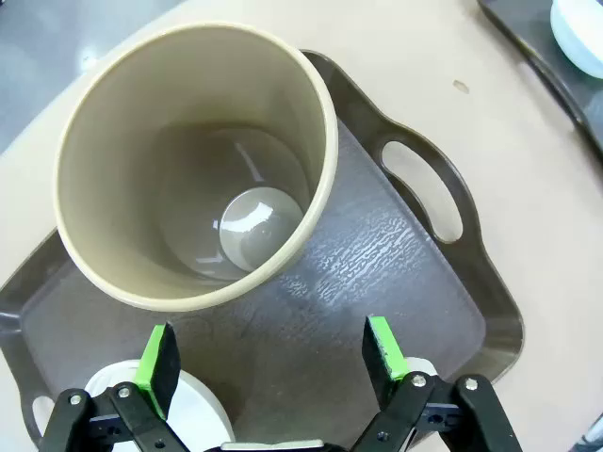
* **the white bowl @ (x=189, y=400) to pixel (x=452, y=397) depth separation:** 97 mm
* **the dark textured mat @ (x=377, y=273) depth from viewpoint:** 237 mm
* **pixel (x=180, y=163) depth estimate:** 161 mm
